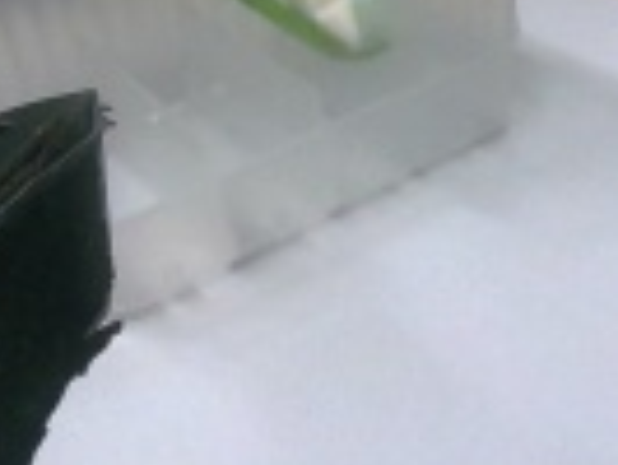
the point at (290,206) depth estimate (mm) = 412
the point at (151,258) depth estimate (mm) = 386
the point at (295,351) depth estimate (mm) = 378
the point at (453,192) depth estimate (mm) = 441
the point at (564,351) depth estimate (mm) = 360
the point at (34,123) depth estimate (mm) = 91
